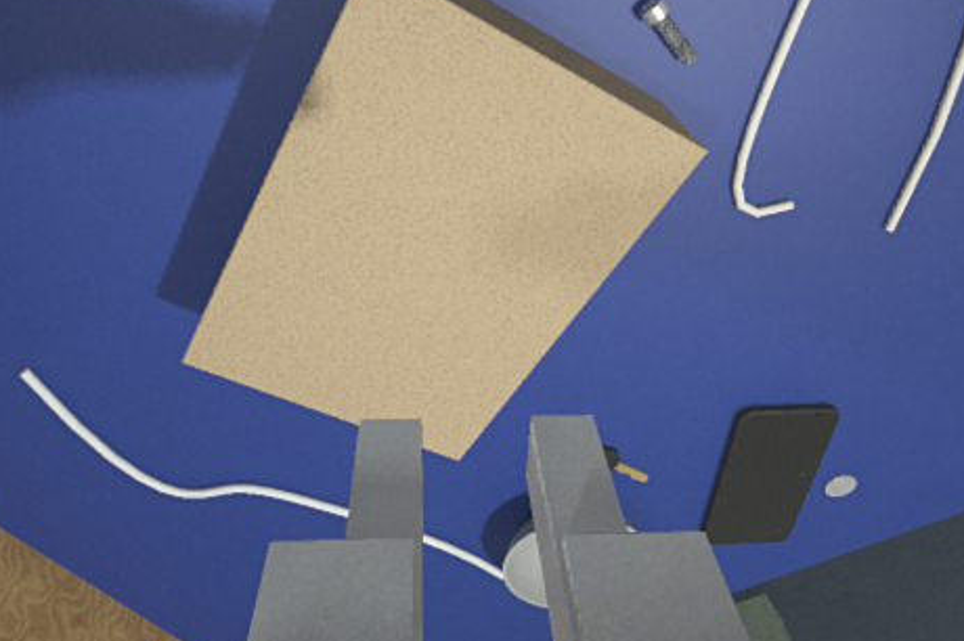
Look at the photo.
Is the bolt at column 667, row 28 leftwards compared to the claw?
no
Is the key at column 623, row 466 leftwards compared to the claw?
no
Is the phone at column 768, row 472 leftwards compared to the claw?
no
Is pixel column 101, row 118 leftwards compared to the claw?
yes
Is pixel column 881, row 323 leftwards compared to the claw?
no
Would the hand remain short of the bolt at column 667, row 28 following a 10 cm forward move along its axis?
yes
